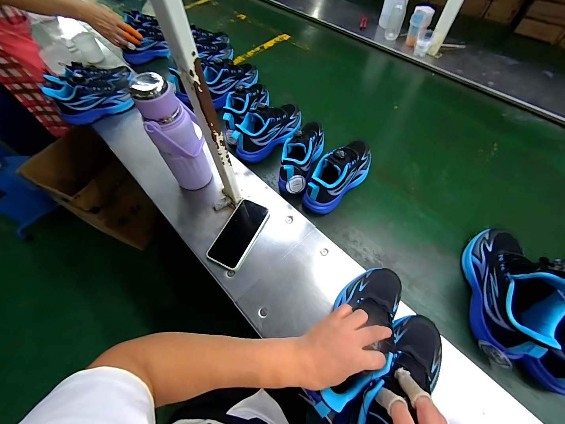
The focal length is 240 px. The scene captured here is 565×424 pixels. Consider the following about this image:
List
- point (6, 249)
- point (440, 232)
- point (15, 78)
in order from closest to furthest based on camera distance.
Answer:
point (440, 232), point (15, 78), point (6, 249)

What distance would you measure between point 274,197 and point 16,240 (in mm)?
1639

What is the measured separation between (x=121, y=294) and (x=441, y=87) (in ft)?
5.655

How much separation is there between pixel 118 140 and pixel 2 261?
4.127 ft

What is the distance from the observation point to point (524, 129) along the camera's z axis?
70.1cm

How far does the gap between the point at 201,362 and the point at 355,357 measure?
0.596 feet

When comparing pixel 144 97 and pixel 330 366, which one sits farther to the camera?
pixel 144 97

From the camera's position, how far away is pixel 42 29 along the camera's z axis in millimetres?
1160

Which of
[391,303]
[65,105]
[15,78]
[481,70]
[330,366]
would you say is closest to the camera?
[330,366]

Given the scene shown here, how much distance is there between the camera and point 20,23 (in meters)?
0.845

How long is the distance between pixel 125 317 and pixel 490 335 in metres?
1.458

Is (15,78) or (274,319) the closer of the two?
(274,319)

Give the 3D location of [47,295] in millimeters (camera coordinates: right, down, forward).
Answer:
(-1305, 464, 1321)

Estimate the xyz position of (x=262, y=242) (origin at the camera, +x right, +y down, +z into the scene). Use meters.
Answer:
(-0.045, 0.068, 0.532)

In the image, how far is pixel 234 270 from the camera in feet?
1.656

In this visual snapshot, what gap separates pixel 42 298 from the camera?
130.9 centimetres

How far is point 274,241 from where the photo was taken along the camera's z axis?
20.93 inches

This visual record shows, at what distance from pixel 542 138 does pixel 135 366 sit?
3.435 ft

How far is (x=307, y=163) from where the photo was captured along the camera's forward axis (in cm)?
57.0

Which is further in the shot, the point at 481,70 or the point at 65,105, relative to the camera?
the point at 481,70

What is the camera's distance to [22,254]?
1324 mm

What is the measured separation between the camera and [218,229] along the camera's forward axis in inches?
22.10

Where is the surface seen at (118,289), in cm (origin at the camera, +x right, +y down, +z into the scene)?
(-87.8, 41.5, 127.2)
